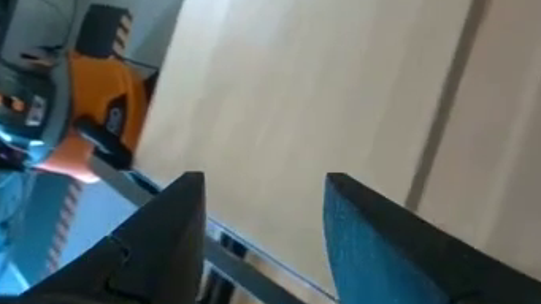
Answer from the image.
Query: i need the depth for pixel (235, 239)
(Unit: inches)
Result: 10.8 inches.
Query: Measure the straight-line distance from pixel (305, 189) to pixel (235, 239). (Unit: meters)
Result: roughly 0.052 meters
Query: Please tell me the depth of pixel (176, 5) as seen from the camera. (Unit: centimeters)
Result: Roughly 202.5 centimeters.
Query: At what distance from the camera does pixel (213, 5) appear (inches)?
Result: Depth: 12.4 inches.
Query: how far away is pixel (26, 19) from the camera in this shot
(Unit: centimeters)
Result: The camera is 267.3 centimeters from pixel (26, 19).
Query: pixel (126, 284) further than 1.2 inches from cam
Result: Yes.
